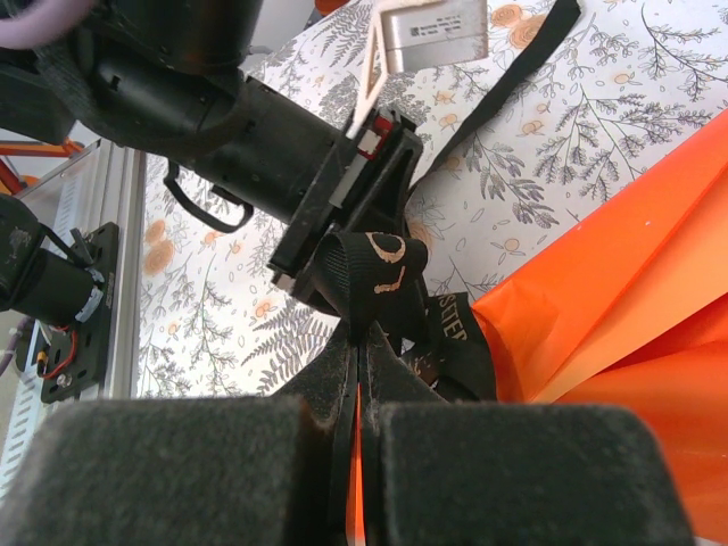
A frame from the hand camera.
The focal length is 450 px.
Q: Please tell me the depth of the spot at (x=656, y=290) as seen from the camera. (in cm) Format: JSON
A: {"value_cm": 18.4}
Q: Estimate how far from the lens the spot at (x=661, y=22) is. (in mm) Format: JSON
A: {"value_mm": 322}
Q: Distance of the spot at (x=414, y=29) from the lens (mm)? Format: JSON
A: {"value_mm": 166}
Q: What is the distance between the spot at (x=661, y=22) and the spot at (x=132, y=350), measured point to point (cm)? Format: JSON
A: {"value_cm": 50.1}
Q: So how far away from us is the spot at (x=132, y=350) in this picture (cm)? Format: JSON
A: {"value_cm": 40.1}
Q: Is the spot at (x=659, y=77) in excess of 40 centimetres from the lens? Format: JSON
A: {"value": false}
